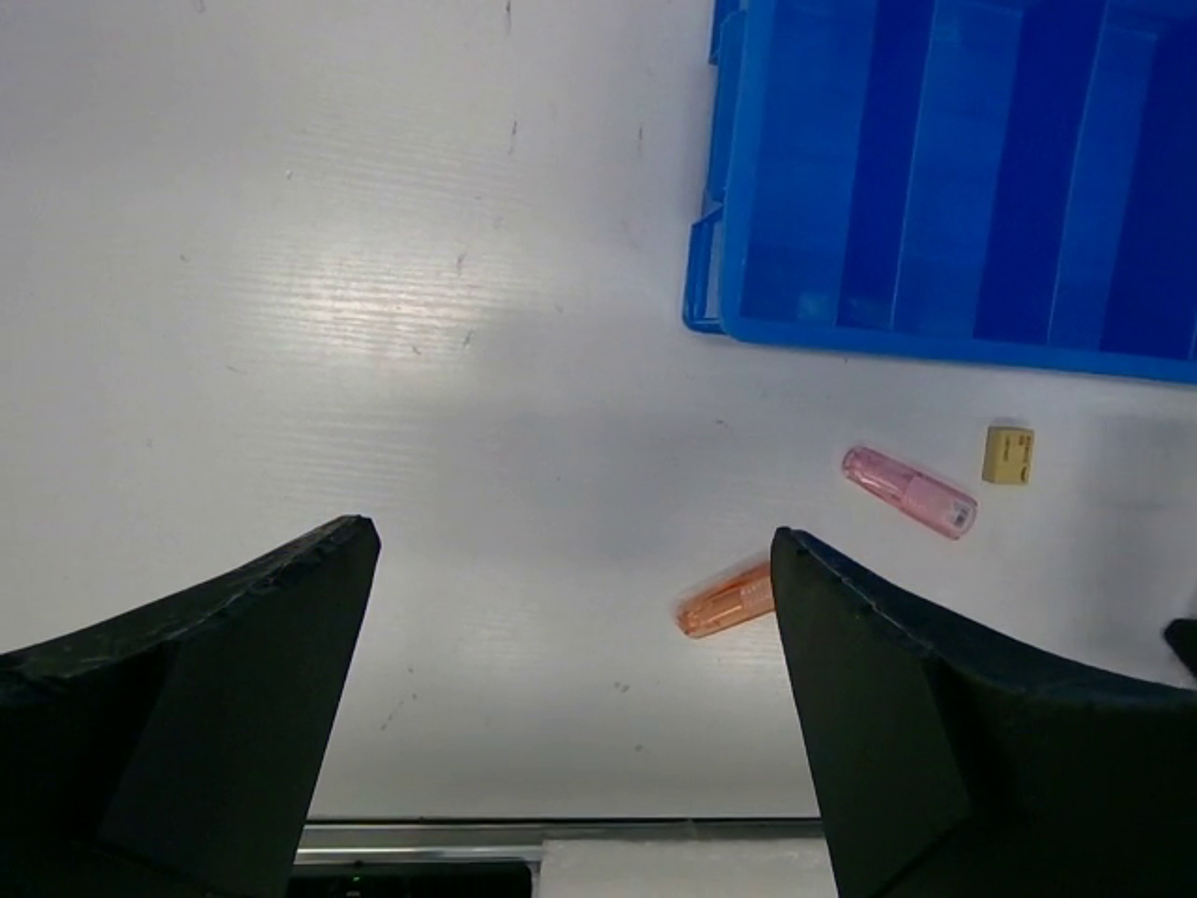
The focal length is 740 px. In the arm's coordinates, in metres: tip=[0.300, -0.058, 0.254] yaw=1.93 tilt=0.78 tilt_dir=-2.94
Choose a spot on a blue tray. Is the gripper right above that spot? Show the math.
Blue tray: at (949, 178)
Where the gripper would land: (518, 433)
Error right in the image ≈ 0.232 m
Error up in the image ≈ 0.137 m
Image right, in the arm's axes = (cos(yaw), sin(yaw)) = (cos(1.93), sin(1.93)) = (-0.352, 0.936)
Image up, in the arm's axes = (-sin(yaw), cos(yaw)) = (-0.936, -0.352)
Move = error right * image right + error up * image up = 0.232 * (-0.352, 0.936) + 0.137 * (-0.936, -0.352) = (-0.210, 0.169) m
New position = tip + move = (0.300, -0.058) + (-0.210, 0.169) = (0.090, 0.111) m
Distance to move = sqrt((-0.210)^2 + 0.169^2) = 0.270 m
Lined up (within 0.02 m)? 0.270 >= 0.02, so no
